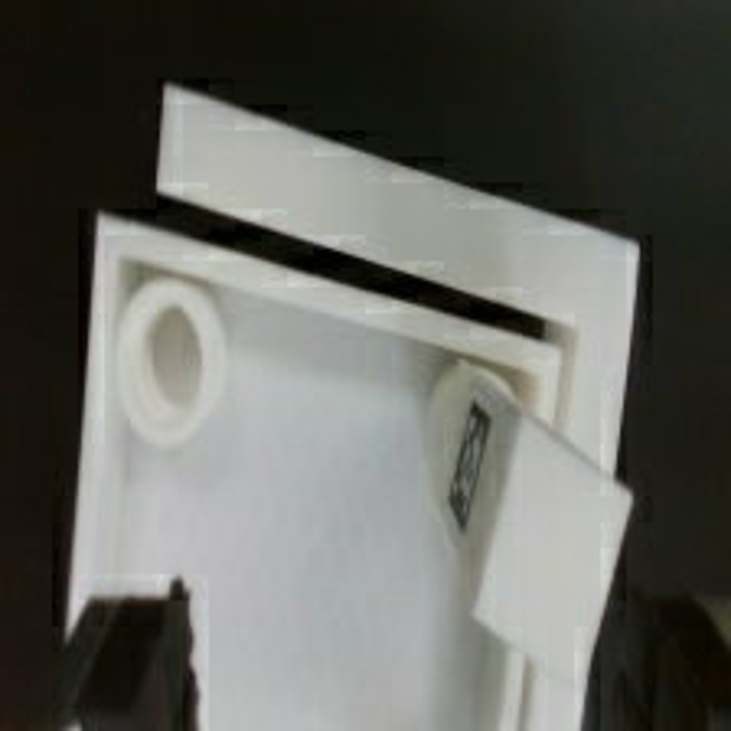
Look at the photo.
What is the distance between the point at (x=533, y=500) and the round socket located at (x=164, y=354), measured point to point? Answer: About 14.3 centimetres apart.
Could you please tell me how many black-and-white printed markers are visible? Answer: There is one black-and-white printed marker visible.
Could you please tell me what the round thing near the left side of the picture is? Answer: It is a raised white ring with a hollow centre.
i need the depth for the point at (x=533, y=500) Answer: 12.6 centimetres from the camera.
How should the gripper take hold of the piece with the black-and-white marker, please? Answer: Gently, by its opposite flat sides.
